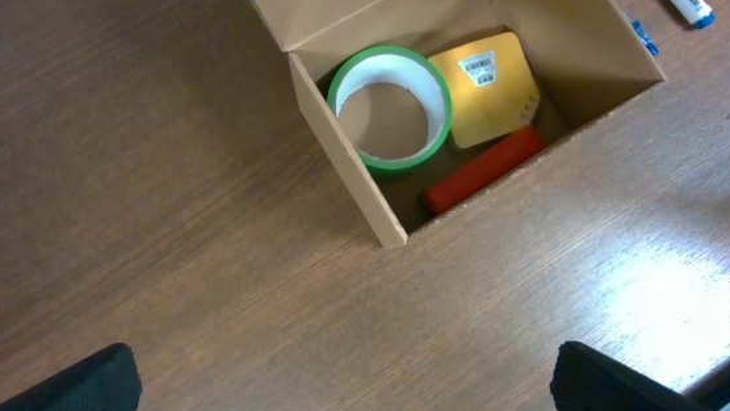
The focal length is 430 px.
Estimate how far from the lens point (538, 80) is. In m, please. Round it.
Looks like 0.36 meters.
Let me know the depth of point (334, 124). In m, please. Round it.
Point (334, 124) sits about 0.25 meters away.
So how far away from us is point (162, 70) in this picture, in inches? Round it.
14 inches from the camera.
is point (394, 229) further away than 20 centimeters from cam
yes
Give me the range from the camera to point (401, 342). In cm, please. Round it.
Depth: 33 centimeters.
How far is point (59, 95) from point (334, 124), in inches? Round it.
Somewhere around 10 inches.
